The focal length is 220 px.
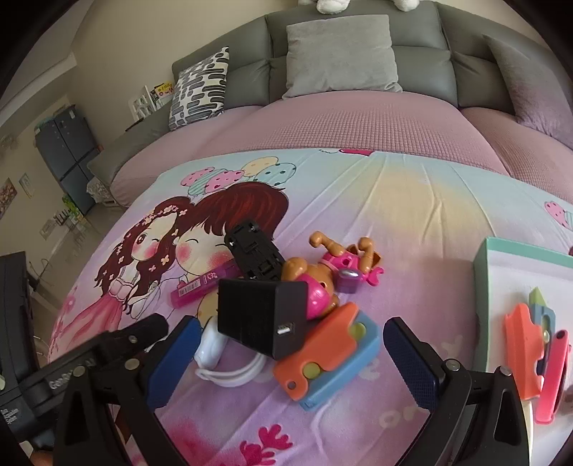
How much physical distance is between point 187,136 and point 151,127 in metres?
0.623

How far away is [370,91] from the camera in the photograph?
0.503 metres

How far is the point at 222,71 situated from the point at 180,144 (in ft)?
1.459

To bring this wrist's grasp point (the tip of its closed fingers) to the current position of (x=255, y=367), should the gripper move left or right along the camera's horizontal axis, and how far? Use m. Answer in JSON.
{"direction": "left", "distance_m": 0.023}

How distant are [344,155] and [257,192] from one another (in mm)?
133

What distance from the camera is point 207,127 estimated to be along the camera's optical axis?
701mm

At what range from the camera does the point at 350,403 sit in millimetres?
112

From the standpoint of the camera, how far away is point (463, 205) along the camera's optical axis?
0.175 meters

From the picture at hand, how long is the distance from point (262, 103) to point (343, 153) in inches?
31.59

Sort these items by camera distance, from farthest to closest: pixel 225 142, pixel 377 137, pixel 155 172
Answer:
pixel 155 172 → pixel 225 142 → pixel 377 137

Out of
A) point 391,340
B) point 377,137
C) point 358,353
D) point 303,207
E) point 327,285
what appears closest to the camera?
point 391,340

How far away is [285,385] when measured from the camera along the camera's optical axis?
114 mm

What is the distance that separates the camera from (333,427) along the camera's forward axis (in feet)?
0.342

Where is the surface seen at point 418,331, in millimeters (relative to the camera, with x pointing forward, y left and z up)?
(127, -89, -54)

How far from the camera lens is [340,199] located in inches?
8.73

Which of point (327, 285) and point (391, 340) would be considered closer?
point (391, 340)

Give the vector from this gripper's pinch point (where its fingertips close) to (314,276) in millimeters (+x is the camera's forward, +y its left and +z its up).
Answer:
(12, -15, 21)

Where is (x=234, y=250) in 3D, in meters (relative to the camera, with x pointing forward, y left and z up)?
(0.190, 0.049, 0.002)

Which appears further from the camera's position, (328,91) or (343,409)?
(328,91)

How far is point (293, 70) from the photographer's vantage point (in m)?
0.571

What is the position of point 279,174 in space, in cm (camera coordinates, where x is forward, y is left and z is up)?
(28.2, 1.4, 10.5)

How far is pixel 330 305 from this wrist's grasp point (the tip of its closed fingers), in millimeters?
30

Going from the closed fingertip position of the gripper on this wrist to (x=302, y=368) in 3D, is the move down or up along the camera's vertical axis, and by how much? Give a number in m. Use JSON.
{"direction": "down", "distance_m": 0.032}

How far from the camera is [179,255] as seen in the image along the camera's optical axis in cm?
23.5

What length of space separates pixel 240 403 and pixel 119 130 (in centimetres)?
236.8

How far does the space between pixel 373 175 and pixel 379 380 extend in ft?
0.706

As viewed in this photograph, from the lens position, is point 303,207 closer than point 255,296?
No
